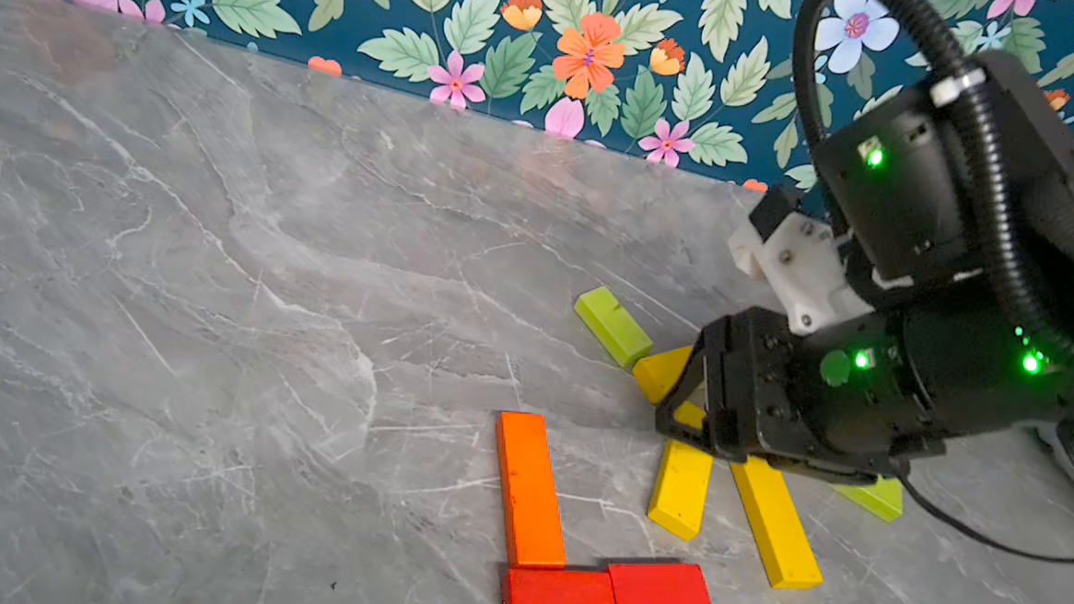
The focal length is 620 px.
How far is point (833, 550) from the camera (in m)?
0.420
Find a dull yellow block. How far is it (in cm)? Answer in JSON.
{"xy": [784, 544], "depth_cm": 39.3}
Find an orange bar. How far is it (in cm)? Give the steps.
Pixel: (526, 467)
Edges: (523, 413), (538, 567)
Apparent size = √((538 - 523)² + (567 - 413)²) = 155 px
Physical size ≈ 8.6 cm
Depth = focal length · physical size / apparent size = 620 · 8.6 / 155 = 34.4 cm
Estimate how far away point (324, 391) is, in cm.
37.2
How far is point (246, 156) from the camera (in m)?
0.479
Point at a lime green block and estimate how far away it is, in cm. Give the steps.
Pixel: (599, 309)
Edges: (586, 293), (640, 358)
Apparent size = √((640 - 586)² + (358 - 293)²) = 85 px
Physical size ≈ 6.3 cm
Depth = focal length · physical size / apparent size = 620 · 6.3 / 85 = 46.0 cm
